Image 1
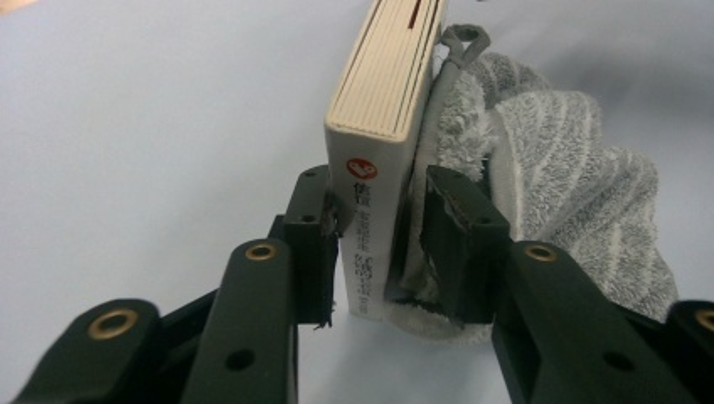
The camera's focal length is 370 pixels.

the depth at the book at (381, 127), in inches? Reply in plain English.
Close to 3.0 inches.

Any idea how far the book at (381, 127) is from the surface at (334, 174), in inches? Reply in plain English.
Estimated: 0.7 inches.

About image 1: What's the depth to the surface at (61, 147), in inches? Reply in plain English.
Somewhere near 8.7 inches.

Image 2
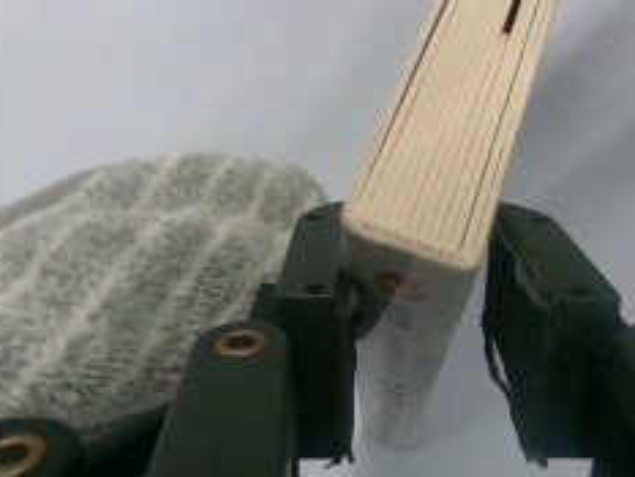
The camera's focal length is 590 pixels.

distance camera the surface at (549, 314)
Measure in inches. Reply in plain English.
Its depth is about 3.0 inches.

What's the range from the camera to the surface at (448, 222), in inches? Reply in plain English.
3.0 inches from the camera.

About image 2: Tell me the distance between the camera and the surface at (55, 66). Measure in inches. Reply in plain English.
I'd say 10.1 inches.

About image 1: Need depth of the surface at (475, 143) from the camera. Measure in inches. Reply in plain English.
Roughly 4.8 inches.

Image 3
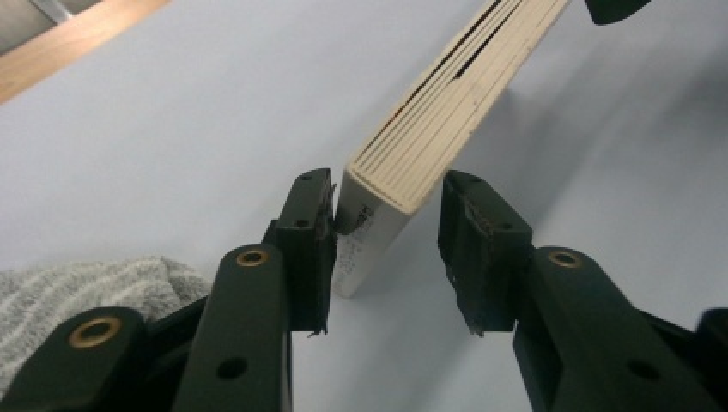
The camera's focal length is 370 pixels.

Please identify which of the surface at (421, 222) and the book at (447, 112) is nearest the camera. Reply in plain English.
The book at (447, 112) is closer.

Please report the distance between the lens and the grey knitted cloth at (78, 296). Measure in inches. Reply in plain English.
5.5 inches, roughly.

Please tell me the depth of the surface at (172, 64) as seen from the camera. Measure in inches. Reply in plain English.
10.9 inches from the camera.

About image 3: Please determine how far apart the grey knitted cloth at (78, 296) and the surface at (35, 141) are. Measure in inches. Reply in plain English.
approx 6.7 inches

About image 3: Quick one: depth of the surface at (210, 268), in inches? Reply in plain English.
The depth is 7.7 inches.

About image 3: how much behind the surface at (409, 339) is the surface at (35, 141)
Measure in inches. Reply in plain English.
It's 2.8 inches farther away.

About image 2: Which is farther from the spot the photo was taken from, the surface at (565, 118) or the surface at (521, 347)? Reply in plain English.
I think the surface at (565, 118).

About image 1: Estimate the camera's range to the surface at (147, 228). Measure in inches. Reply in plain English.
Somewhere near 7.7 inches.

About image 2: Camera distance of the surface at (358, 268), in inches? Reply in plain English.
Looks like 3.3 inches.

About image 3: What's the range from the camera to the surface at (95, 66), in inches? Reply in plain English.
I'd estimate 11.0 inches.

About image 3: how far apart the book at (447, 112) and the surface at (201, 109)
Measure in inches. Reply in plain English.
Estimated: 8.1 inches.

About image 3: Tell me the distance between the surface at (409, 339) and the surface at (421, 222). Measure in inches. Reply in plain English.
Just about 2.4 inches.

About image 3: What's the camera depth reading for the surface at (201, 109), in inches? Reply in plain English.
9.9 inches.

